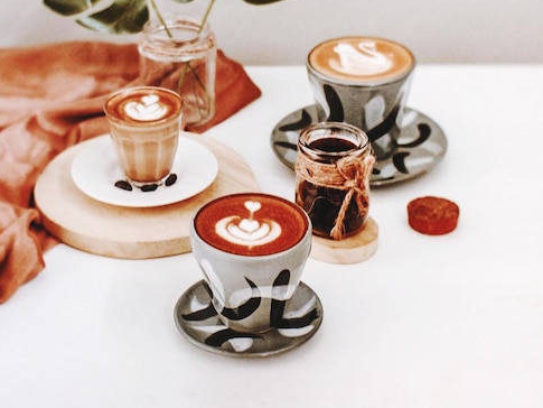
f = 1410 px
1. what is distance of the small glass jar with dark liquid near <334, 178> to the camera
1121 mm
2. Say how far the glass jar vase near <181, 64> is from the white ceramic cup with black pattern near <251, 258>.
402 mm
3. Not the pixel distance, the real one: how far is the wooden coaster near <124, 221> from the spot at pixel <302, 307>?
185 mm
